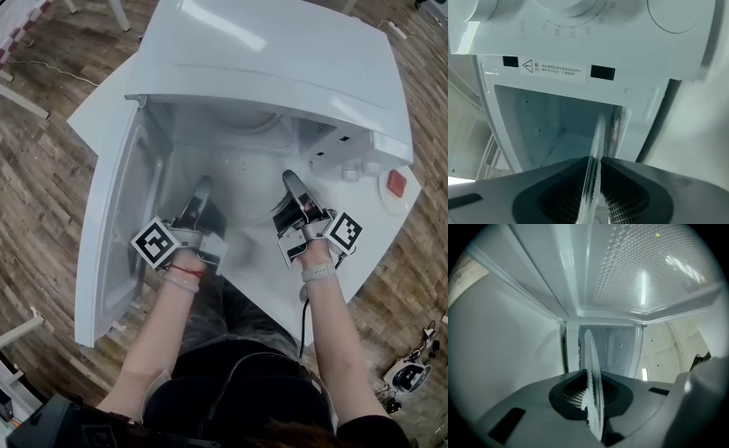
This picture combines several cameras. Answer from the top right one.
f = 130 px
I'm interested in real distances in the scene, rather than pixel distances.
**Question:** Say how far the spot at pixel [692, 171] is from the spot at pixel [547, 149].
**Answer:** 0.373 m

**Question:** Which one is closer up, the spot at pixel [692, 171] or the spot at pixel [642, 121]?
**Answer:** The spot at pixel [692, 171]

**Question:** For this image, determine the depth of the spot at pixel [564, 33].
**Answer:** 0.070 m

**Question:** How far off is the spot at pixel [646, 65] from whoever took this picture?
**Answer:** 0.073 m

